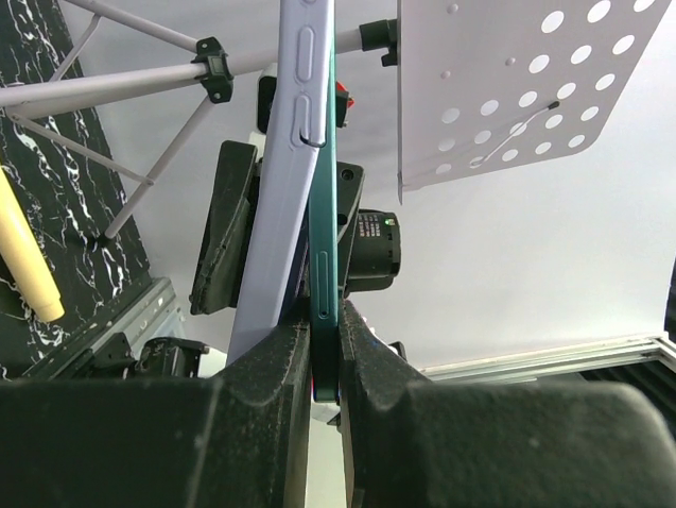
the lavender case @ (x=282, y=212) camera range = 0.106 metres
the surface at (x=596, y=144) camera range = 0.686 metres
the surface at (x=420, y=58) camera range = 0.392 metres
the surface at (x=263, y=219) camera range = 0.107 metres
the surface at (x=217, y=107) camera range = 0.668 metres
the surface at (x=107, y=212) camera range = 0.628 metres
